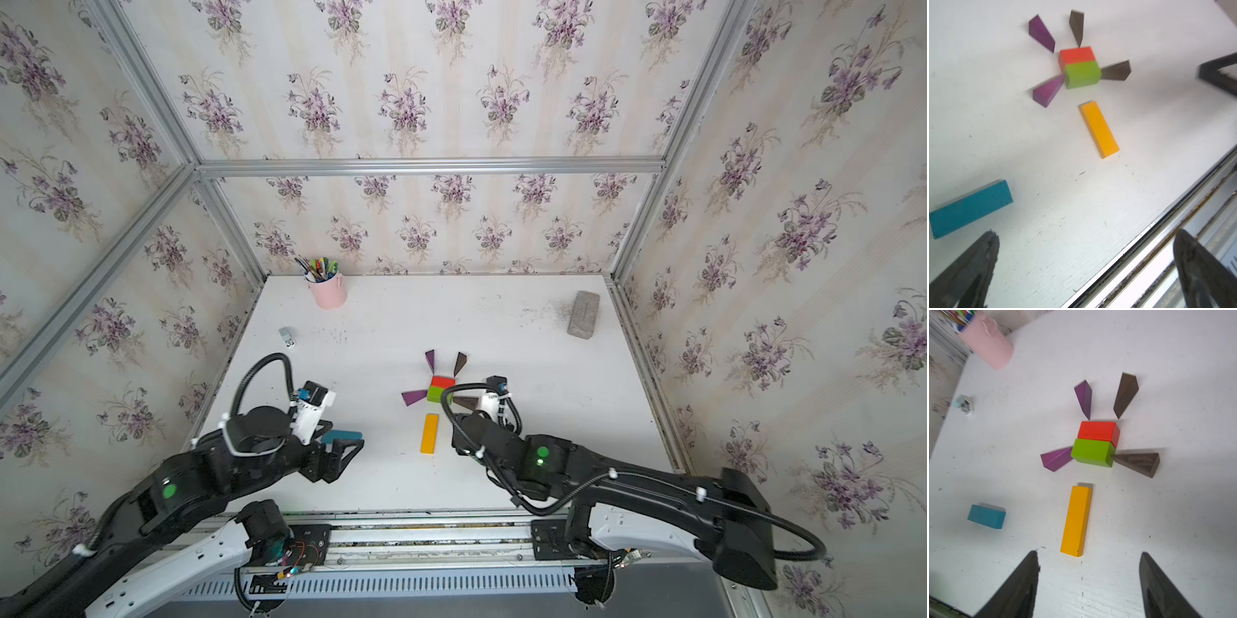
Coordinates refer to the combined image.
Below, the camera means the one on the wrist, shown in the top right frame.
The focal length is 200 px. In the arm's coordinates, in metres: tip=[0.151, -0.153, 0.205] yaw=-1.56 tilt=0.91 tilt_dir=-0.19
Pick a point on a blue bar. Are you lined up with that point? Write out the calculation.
Blue bar: at (970, 209)
Going straight down, the gripper lands at: (1051, 229)
Gap right in the image ≈ -0.102 m
Gap up in the image ≈ 0.022 m
Image right, in the arm's axes = (cos(yaw), sin(yaw)) = (cos(-1.56), sin(-1.56)) = (0.011, -1.000)
Image up, in the arm's axes = (-sin(yaw), cos(yaw)) = (1.000, 0.011)
Move = gap right × image right + gap up × image up = -0.102 × (0.011, -1.000) + 0.022 × (1.000, 0.011) = (0.021, 0.102) m
New position = tip + move = (0.151, -0.153) + (0.021, 0.102) = (0.172, -0.051) m
Length of the move = √(0.021² + 0.102²) = 0.104 m
Lined up (within 0.02 m)? 0.104 ≥ 0.02, so no
